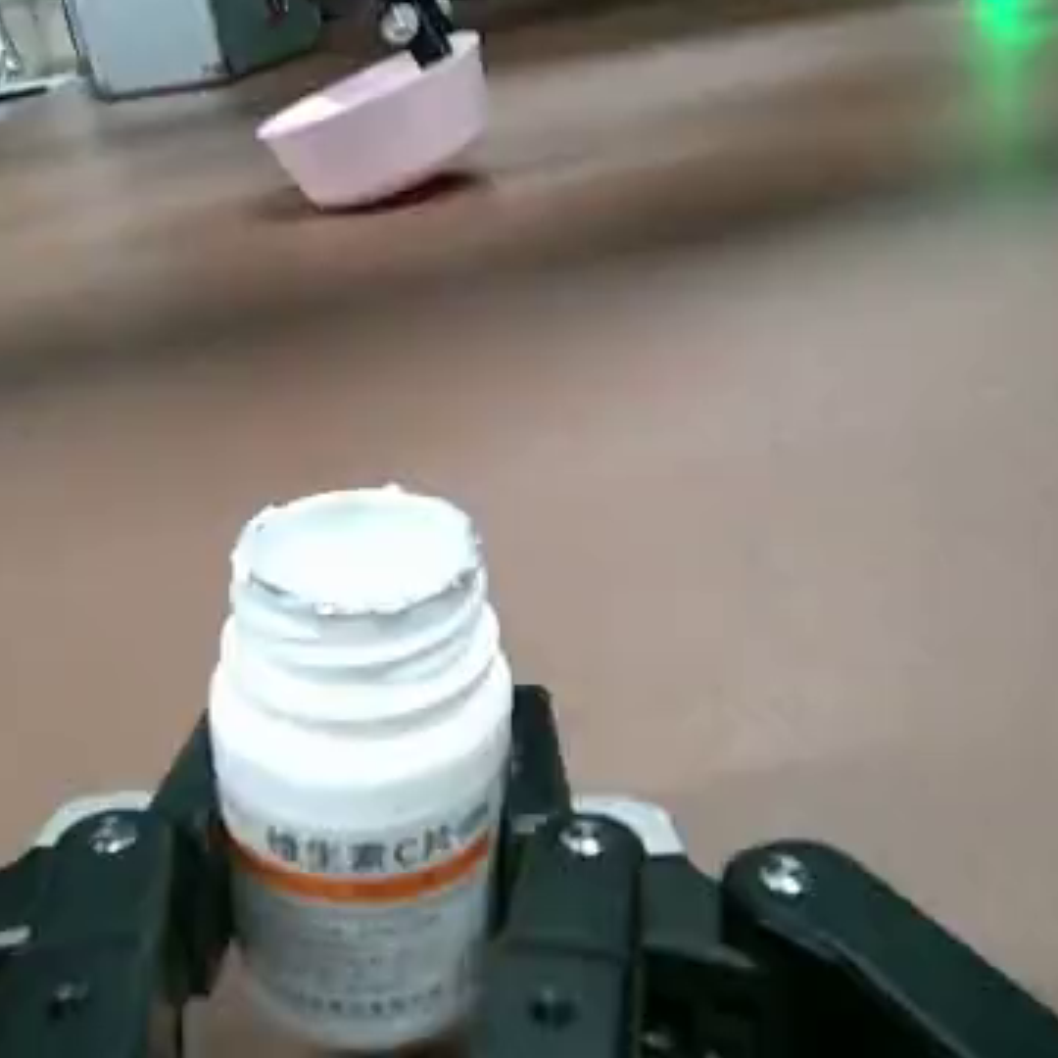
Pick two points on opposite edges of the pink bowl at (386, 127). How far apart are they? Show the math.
Physical size: about 10.1 cm
Edges: (292, 172), (482, 85)
Size in the image = sqrt((482 - 292)^2 + (172 - 85)^2) = 209 px
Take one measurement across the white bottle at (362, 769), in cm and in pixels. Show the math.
Physical size: about 3.0 cm
Edges: (216, 769), (504, 769)
Size in the image = 504 - 216 = 288 px
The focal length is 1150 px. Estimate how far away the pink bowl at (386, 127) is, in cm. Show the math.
Depth = focal length * physical size / size in the image = 1150 * 10.1 / 209 = 55.6 cm
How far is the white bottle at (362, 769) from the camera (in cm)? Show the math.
Depth = focal length * physical size / size in the image = 1150 * 3.0 / 288 = 12.0 cm
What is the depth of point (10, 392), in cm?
40.0
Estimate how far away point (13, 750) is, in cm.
21.3
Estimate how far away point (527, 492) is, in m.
0.27
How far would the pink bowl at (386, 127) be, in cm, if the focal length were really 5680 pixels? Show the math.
Depth = focal length * physical size / size in the image = 5680 * 10.1 / 209 = 274.5 cm
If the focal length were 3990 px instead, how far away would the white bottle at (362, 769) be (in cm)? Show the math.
Depth = focal length * physical size / size in the image = 3990 * 3.0 / 288 = 41.6 cm
